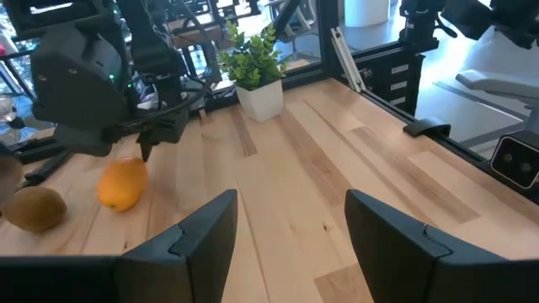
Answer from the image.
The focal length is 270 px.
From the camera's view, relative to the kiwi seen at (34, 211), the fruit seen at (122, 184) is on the right.
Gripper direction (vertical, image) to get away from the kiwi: up.
